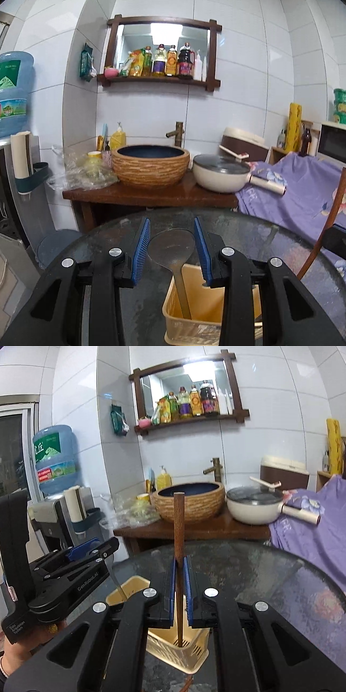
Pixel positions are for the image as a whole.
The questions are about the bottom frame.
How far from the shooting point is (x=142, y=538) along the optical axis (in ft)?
2.985

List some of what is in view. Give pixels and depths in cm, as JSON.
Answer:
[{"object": "brown wooden chopstick", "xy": [178, 530], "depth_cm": 11.3}]

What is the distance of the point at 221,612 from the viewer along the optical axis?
0.209 feet

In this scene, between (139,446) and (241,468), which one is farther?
(139,446)

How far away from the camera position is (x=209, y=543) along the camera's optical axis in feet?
2.014

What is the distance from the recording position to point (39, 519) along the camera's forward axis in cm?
75.1

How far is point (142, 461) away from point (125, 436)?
0.250m

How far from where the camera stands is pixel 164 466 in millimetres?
1124

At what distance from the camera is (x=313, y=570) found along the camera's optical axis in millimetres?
336

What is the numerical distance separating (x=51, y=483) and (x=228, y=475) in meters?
1.079

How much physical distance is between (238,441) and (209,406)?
294 mm

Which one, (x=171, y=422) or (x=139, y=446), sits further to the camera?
(x=139, y=446)

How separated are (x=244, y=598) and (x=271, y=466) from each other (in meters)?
0.681

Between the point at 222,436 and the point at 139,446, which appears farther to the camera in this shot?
the point at 139,446

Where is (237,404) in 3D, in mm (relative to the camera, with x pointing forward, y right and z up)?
(773, 393, 710)

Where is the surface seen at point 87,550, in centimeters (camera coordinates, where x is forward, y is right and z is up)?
(19.9, -11.6, -4.3)

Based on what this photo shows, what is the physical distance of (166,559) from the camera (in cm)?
56.5

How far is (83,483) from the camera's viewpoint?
0.897 metres
